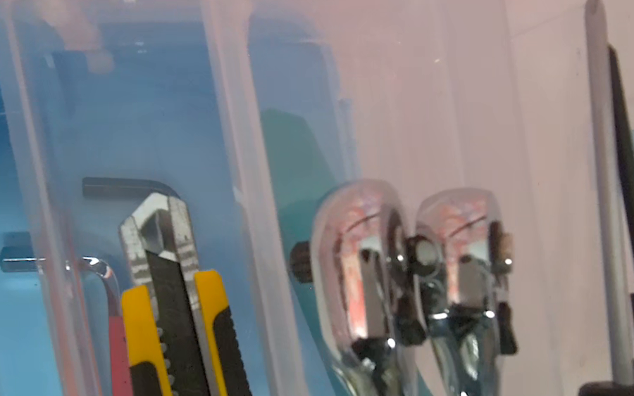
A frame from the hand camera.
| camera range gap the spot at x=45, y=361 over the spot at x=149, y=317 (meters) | 0.07 |
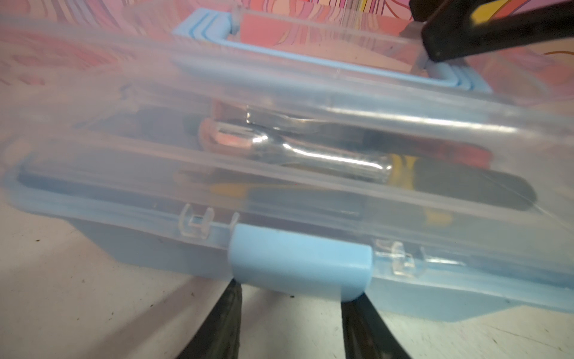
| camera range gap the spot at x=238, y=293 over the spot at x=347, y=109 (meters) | 0.02 |
